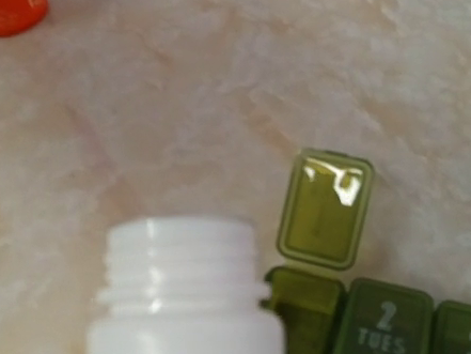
the lid at (330, 183) length estimate: 4 centimeters
required jaw opening for the lid at (330, 183): 3 centimeters
the white bottle at (183, 292) distance to camera: 8 centimeters
